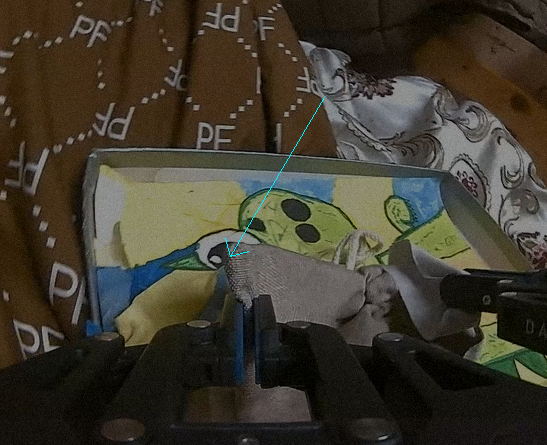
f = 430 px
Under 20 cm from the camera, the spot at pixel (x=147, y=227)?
no
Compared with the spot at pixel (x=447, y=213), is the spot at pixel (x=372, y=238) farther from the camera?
no
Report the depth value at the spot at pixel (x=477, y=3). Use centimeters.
45.8 cm
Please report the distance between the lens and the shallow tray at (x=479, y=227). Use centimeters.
39.7 cm
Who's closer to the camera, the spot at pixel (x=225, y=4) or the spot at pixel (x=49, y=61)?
the spot at pixel (x=49, y=61)
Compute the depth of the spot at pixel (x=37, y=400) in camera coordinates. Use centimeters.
6.2 cm
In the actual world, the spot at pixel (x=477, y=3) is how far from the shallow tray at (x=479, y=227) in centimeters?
30.0 cm
